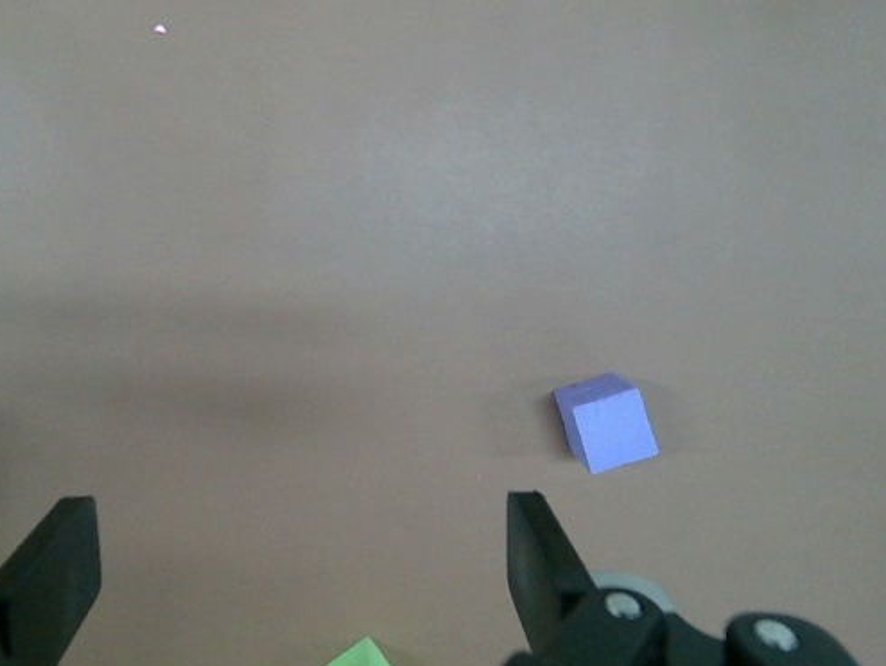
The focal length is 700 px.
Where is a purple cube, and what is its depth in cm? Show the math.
Position in the image: (605, 422)
Endpoints: (593, 379), (620, 465)
Size in the image = sqrt((620 - 593)^2 + (465 - 379)^2) = 90 px
True size: about 7.4 cm
Distance from the camera = focal length * true size / size in the image = 700 * 7.4 / 90 = 57.6 cm
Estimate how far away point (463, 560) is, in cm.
63.8
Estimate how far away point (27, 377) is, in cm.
64.5
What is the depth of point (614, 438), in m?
0.57
